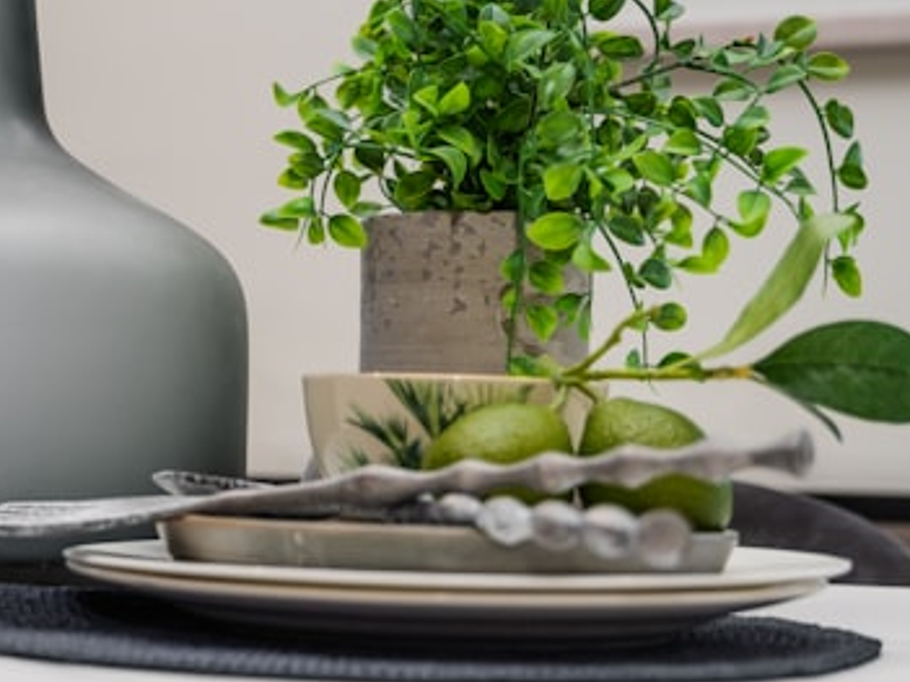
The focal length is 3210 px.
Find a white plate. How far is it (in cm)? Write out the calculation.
Pixel: (460, 597)
Edge pixels: (63, 558), (841, 574)
Apparent span = √((841 - 63)² + (574 - 558)²) = 778 px
Real span ≈ 27.3 cm
Distance = focal length × real span / apparent span = 3210 × 27.3 / 778 = 112.6 cm
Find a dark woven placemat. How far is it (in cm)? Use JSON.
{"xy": [340, 657], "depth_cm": 112.4}
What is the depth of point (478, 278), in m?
1.311
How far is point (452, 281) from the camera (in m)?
1.315
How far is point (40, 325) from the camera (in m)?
1.319
